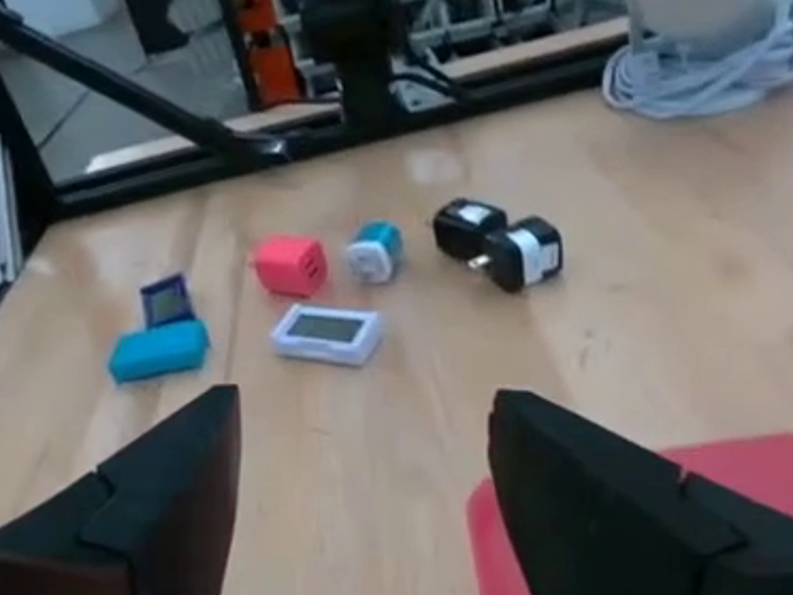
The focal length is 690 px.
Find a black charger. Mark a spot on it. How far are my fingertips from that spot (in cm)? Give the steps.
Where the fingertips would meet: at (361, 409), depth ≈ 10.9 cm
Black charger: at (521, 259), depth ≈ 40.9 cm
Forward = object depth − fingertip depth = 40.9 − 10.9 = 30.0 cm
Right of the fingertips ≈ 12.4 cm
Down from the fingertips ≈ -3.9 cm
Straight-line distance = √(forward² + right² + down²) = √(30.0² + 12.4² + (-3.9)²) = 32.7 cm
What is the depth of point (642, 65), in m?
0.578
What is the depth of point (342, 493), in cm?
33.4
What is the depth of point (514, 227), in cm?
42.4
